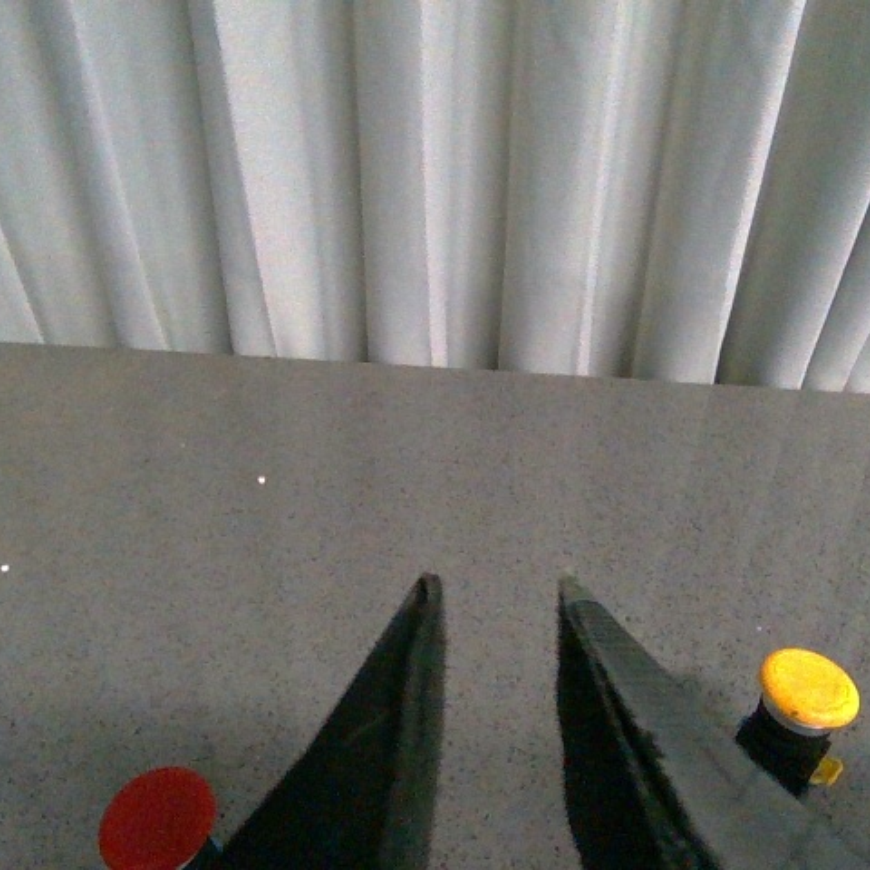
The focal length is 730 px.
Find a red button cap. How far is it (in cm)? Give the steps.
Position in the image: (154, 820)
Edge pixels: (102, 818), (216, 818)
Size in pixels = 216 − 102 = 114 px
True size ≈ 3.6 cm
Distance = focal length × true size ÷ size in pixels = 730 × 3.6 ÷ 114 = 23.1 cm
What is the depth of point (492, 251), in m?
0.668
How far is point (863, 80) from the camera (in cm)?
52.6
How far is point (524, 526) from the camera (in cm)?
49.6
